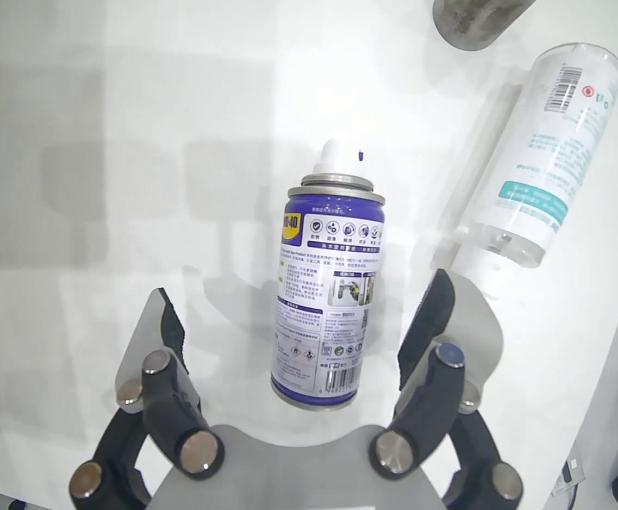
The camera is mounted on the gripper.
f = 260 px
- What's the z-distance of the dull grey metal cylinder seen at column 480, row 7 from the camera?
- 4.0 in
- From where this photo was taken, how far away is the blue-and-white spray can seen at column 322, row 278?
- 4.0 in
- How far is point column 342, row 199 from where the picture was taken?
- 3.9 in
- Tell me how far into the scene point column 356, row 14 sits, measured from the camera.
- 5.3 in
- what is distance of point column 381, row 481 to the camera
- 2.1 in
